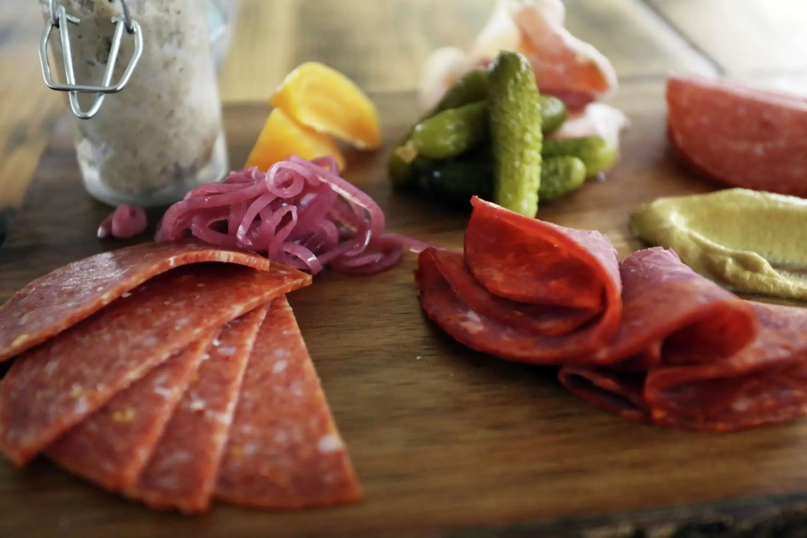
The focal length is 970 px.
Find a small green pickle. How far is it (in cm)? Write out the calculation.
Location: (516, 133)
Edge pixels: (511, 52), (522, 214)
Span in the image = sqrt((522 - 511)**2 + (214 - 52)**2) = 162 px
True span ~ 5.3 cm
Depth = focal length * true span / span in the image = 970 * 5.3 / 162 = 31.7 cm
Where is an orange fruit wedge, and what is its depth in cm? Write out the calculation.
Location: (329, 105)
Edge pixels: (285, 79), (380, 135)
Span in the image = sqrt((380 - 285)**2 + (135 - 79)**2) = 110 px
True span ~ 3.9 cm
Depth = focal length * true span / span in the image = 970 * 3.9 / 110 = 34.4 cm
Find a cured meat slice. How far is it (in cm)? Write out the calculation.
Location: (284, 429)
Edge pixels: (274, 300), (290, 506)
Span in the image = sqrt((290 - 274)**2 + (506 - 300)**2) = 207 px
True span ~ 4.9 cm
Depth = focal length * true span / span in the image = 970 * 4.9 / 207 = 23.0 cm
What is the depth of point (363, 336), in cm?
27.0
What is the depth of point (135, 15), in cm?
28.1
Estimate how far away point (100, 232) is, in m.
0.31
